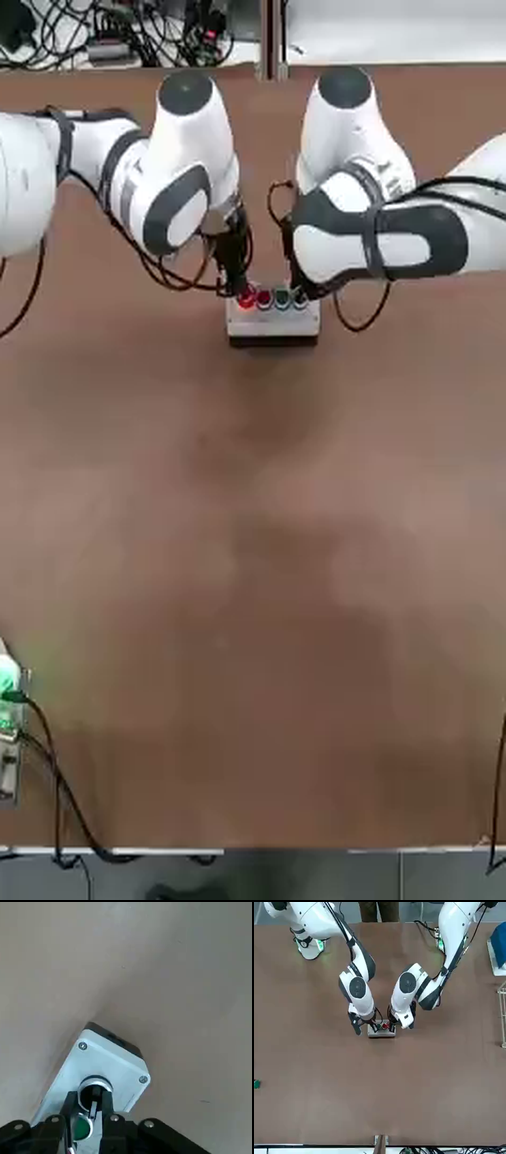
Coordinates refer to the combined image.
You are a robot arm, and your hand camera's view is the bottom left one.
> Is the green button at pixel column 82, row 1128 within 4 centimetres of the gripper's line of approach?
yes
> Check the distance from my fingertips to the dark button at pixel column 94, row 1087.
approx. 10 millimetres
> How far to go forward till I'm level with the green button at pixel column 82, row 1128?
approx. 5 millimetres
